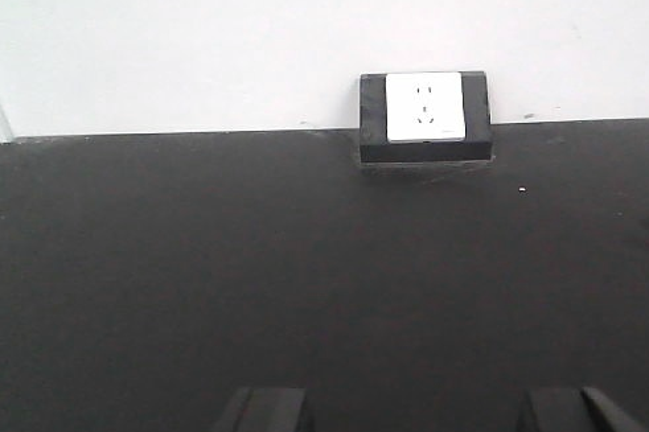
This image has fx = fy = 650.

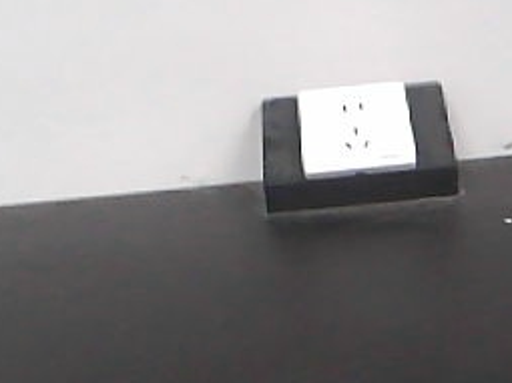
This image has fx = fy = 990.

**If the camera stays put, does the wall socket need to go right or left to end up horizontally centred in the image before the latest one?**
left

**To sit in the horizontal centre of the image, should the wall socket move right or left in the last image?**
left

